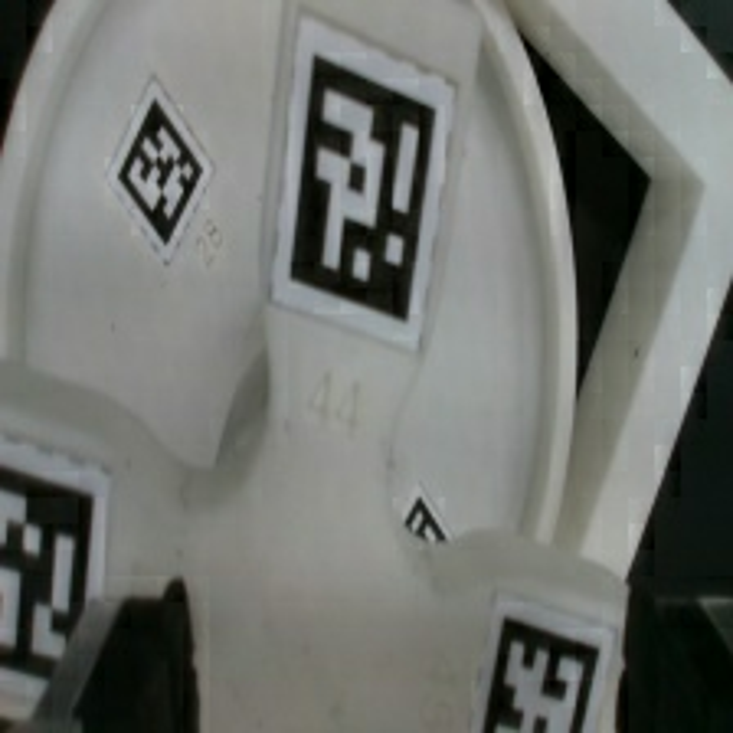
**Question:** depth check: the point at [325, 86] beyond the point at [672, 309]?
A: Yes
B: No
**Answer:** B

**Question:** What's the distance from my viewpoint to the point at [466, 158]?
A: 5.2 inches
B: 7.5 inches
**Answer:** B

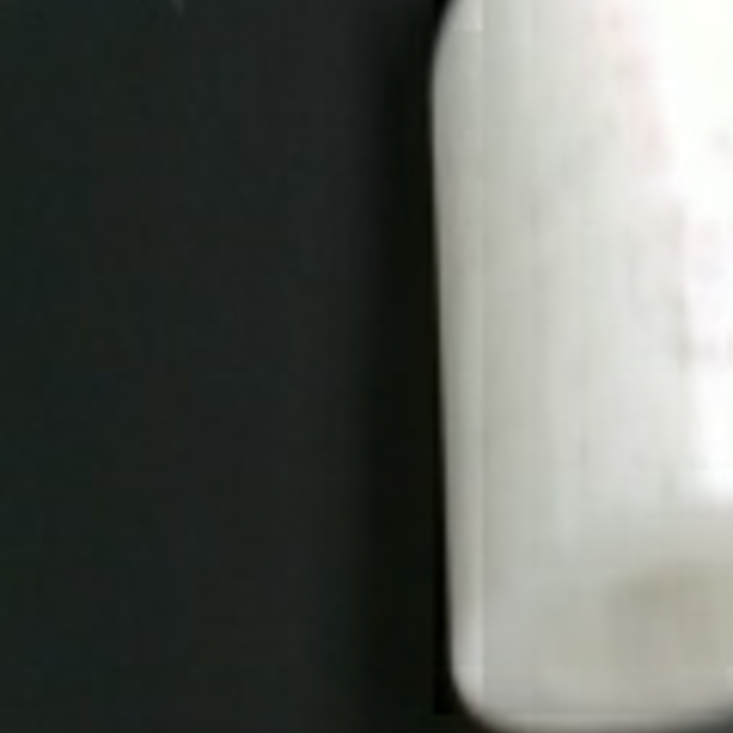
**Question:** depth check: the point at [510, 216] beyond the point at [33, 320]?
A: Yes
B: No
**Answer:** B

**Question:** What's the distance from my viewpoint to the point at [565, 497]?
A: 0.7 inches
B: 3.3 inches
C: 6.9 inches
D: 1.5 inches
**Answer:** B

